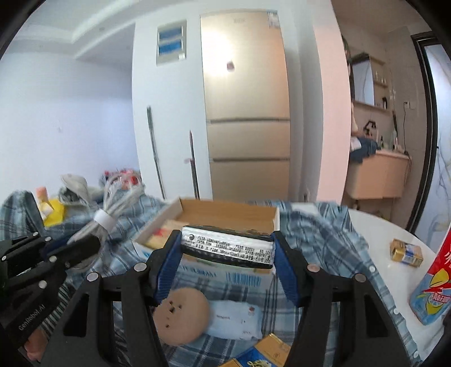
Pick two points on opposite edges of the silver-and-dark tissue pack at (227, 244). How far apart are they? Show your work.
Actual size ≈ 2.3 cm
Edge pixels: (225, 265), (230, 230)
Size in the image = sqrt((230 - 225)^2 + (265 - 230)^2) = 35 px
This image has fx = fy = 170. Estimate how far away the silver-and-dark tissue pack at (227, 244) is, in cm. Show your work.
Depth = focal length * actual size / size in the image = 170 * 2.3 / 35 = 11.2 cm
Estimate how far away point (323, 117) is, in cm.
96.8
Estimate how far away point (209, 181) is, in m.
1.73
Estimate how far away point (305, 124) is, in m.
1.35
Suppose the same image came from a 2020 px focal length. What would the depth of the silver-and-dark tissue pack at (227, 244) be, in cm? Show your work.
Depth = focal length * actual size / size in the image = 2020 * 2.3 / 35 = 132.7 cm
